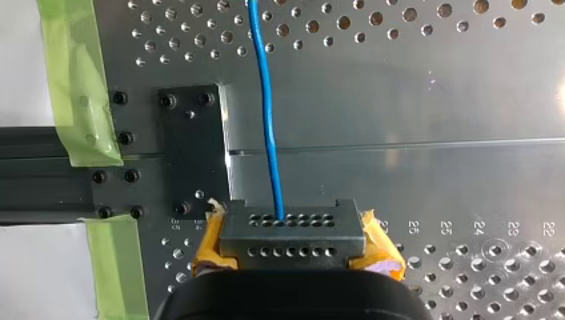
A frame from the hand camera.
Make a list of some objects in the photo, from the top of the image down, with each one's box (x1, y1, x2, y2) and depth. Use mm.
green tape strip: [37, 0, 123, 167], 310 mm
white paper sheet: [0, 0, 55, 127], 325 mm
black metal plate: [157, 85, 229, 220], 291 mm
green tape strip: [85, 216, 149, 320], 337 mm
white paper sheet: [0, 224, 97, 320], 362 mm

